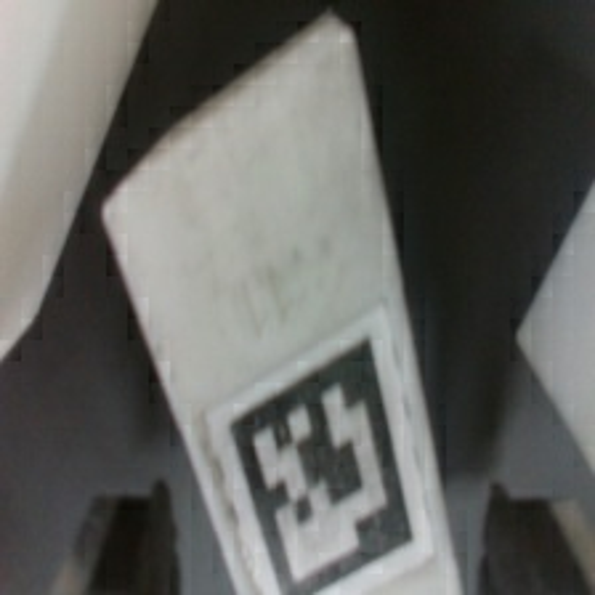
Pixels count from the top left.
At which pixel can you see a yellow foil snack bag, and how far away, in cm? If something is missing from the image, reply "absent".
absent

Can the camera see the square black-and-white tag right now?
Yes.

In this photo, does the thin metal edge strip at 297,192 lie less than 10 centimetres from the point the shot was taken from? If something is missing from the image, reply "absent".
absent

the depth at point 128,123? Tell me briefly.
In camera coordinates, point 128,123 has a depth of 7.6 centimetres.

